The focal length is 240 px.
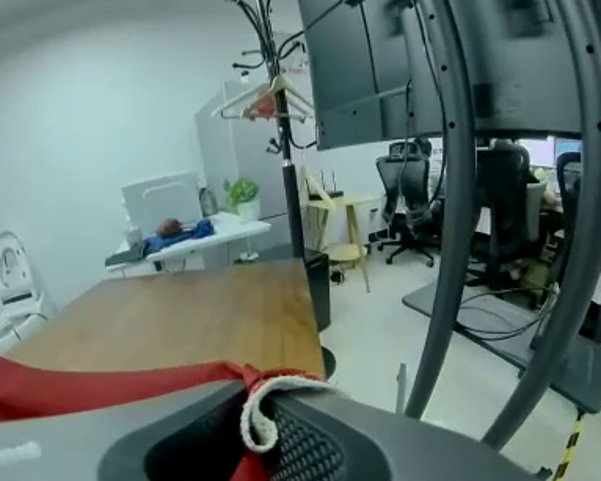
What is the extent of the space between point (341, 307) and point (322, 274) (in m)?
0.461

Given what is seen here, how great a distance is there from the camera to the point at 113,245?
58.02 inches

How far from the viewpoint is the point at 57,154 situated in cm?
113.7

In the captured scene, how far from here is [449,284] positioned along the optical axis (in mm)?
401

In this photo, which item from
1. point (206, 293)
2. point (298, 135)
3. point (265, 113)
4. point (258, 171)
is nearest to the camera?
point (206, 293)

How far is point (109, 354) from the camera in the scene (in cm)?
25.6

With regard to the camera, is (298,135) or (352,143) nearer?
(352,143)

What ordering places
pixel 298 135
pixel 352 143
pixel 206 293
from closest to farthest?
pixel 206 293, pixel 352 143, pixel 298 135

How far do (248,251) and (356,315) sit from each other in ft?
2.749

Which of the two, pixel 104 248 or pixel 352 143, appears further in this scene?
pixel 104 248

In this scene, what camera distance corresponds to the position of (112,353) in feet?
0.858

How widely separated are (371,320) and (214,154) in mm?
1504

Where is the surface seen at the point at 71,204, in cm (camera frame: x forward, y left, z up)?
(125.1, 163.5, 31.8)

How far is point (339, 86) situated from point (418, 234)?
1.852 meters

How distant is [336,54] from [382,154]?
80.02 inches

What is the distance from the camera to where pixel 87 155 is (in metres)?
1.267

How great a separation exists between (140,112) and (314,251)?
5.285 ft

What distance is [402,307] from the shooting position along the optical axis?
1.597 metres

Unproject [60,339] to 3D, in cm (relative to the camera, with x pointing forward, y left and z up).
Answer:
(27.7, 43.6, -17.4)

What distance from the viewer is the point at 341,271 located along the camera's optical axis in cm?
212.7

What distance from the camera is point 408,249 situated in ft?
8.525

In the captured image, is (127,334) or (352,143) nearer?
(127,334)

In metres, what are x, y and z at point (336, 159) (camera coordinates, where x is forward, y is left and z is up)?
(2.204, -0.343, 0.755)
